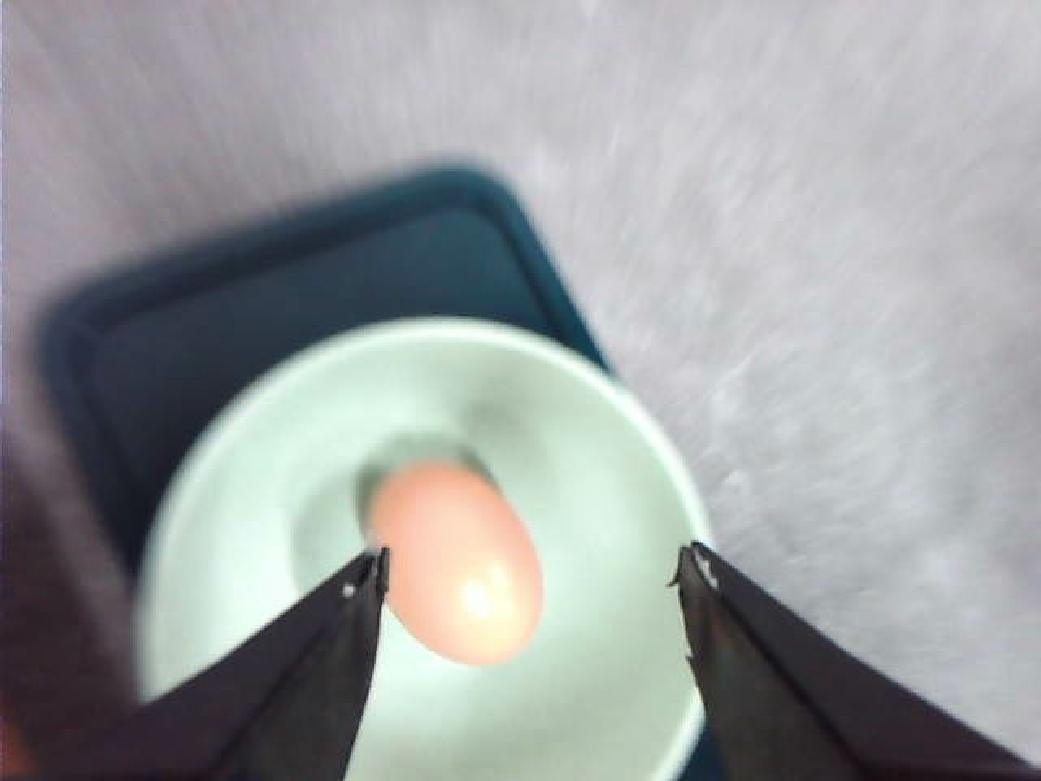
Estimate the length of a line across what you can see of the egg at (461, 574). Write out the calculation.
Real span: about 6.1 cm
Edge pixels: (429, 463), (487, 663)
Span in the image = sqrt((487 - 429)^2 + (663 - 463)^2) = 208 px
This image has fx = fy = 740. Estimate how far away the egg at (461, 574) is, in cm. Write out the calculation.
Depth = focal length * real span / span in the image = 740 * 6.1 / 208 = 21.7 cm
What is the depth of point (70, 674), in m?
0.203
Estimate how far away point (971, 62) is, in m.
0.369
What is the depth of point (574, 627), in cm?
22.5
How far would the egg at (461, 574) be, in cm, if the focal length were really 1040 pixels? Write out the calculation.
Depth = focal length * real span / span in the image = 1040 * 6.1 / 208 = 30.5 cm
